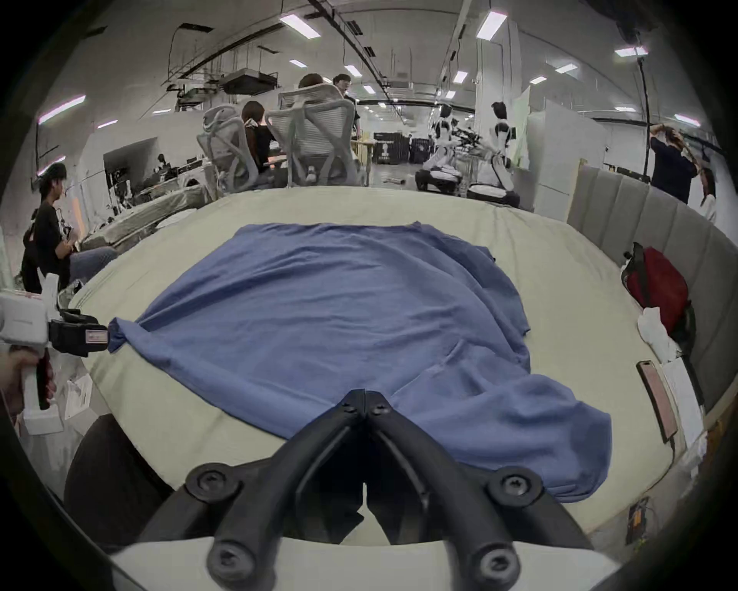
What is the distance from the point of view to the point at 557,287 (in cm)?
32.9

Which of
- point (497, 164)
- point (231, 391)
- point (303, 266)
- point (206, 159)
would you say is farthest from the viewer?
point (497, 164)

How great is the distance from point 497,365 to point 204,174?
2.940 metres

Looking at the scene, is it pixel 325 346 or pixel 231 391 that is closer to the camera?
pixel 231 391

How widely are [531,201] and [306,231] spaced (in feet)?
10.410

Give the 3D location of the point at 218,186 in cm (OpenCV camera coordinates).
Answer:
(-116.9, -85.4, 130.3)

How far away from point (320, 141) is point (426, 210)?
0.761 metres

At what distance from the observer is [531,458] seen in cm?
11.1

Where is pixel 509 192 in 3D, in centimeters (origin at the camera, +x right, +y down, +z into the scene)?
(178.0, -130.5, 221.2)

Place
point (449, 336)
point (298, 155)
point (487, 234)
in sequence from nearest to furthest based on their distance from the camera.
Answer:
point (449, 336)
point (487, 234)
point (298, 155)

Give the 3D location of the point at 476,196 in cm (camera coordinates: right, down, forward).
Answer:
(136.9, -126.4, 240.1)

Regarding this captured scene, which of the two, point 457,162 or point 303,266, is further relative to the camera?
point 457,162

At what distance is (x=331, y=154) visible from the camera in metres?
1.041

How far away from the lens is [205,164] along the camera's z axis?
1725mm

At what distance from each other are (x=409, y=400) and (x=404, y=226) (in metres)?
0.367

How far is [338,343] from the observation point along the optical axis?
8.95 inches

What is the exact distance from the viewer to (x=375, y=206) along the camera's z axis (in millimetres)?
672

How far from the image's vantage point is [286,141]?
0.963 meters

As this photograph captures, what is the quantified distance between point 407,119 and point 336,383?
27.422 ft

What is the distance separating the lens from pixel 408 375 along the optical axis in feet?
0.641

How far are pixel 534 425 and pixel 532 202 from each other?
127.98 inches

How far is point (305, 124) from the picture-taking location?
854mm

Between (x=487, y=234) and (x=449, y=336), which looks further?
(x=487, y=234)
